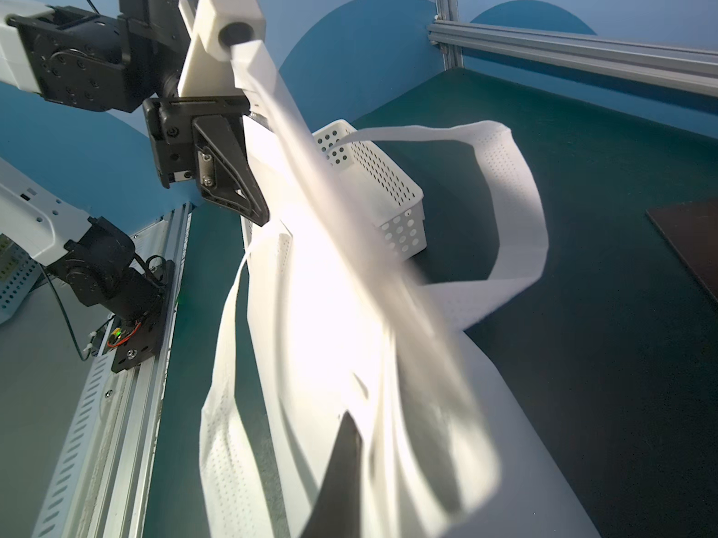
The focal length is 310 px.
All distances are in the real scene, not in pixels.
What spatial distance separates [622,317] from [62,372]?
743mm

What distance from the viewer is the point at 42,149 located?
22.95 inches

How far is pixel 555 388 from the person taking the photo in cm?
25.9

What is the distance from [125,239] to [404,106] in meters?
0.603

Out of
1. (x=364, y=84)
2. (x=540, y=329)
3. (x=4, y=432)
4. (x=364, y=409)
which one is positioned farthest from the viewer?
(x=364, y=84)

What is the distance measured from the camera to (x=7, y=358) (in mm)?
572

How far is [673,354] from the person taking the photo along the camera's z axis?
24.7 cm

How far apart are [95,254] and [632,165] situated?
0.695m

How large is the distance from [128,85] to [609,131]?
569mm

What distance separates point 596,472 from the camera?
220 millimetres

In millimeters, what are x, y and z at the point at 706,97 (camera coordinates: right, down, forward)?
(407, -187, 356)

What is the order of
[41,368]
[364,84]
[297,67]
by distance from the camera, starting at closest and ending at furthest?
1. [41,368]
2. [297,67]
3. [364,84]

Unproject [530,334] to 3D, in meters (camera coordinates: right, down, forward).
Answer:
(0.160, 0.057, 0.292)

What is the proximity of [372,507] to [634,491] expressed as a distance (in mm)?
241

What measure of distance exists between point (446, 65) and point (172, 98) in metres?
0.747

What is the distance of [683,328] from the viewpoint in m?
0.256

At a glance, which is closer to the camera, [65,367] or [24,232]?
[24,232]

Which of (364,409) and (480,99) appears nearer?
(364,409)

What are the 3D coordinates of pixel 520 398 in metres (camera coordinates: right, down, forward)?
(0.135, 0.100, 0.263)

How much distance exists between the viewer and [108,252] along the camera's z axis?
0.420 meters

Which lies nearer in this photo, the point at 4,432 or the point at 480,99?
the point at 4,432

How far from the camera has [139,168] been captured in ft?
2.165

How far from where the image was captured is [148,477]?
0.332m
